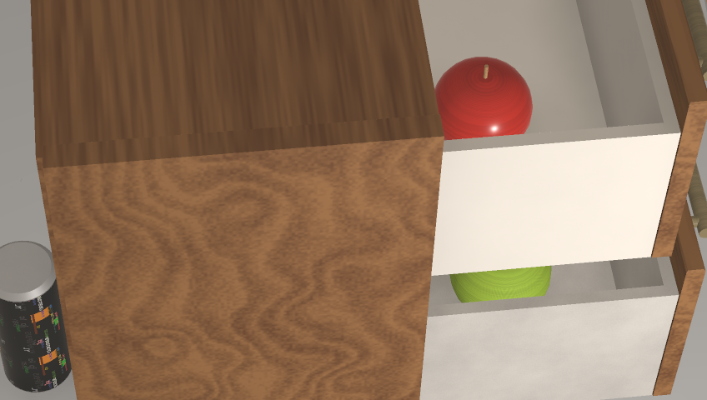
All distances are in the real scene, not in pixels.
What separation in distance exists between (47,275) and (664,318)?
45.1 cm

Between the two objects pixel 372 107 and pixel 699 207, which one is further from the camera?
pixel 699 207

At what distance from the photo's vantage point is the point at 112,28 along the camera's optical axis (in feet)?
3.613

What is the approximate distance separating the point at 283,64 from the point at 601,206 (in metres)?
0.213

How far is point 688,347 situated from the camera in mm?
1593

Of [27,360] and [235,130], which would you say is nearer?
[235,130]

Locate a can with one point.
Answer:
(31, 318)

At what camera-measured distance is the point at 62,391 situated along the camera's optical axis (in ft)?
5.106

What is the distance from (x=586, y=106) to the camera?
1.286 meters

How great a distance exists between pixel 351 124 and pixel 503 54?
26.9 centimetres

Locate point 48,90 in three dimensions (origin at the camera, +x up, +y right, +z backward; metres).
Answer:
(0.058, -0.161, -1.075)

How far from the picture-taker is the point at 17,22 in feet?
5.826

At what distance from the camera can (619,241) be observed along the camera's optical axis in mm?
1204

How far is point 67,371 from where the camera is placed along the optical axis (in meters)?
1.553

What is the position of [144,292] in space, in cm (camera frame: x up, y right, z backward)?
(-5.2, -11.8, -114.6)

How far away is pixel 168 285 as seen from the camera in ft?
3.749

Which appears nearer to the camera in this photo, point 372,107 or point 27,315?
point 372,107

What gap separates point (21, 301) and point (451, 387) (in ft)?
1.087
